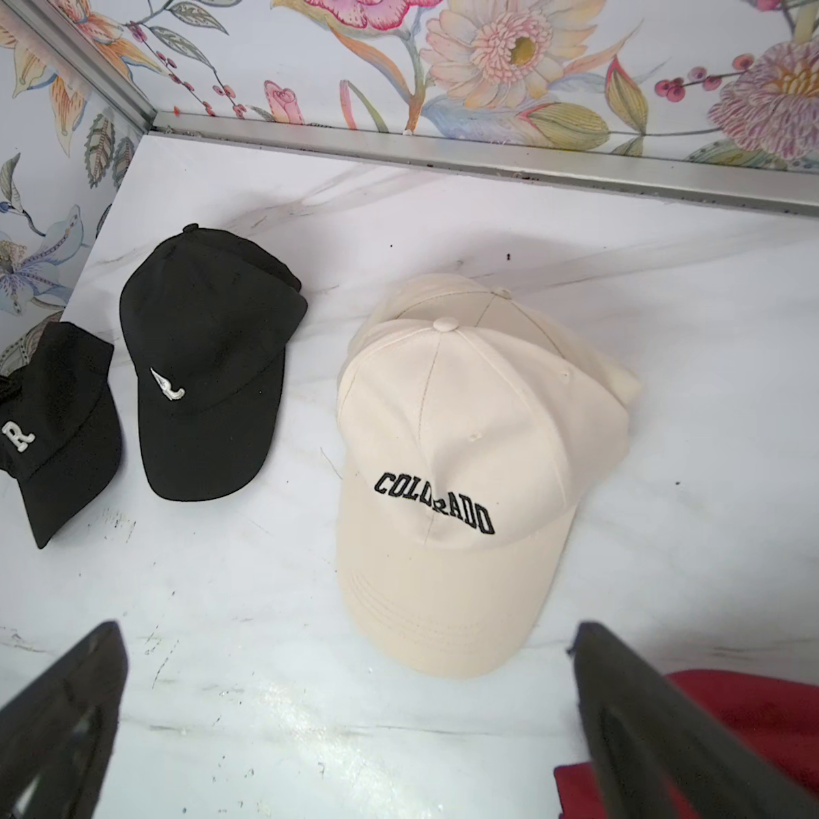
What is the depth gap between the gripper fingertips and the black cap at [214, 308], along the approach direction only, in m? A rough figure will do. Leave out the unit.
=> 0.30
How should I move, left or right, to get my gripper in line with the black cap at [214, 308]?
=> left
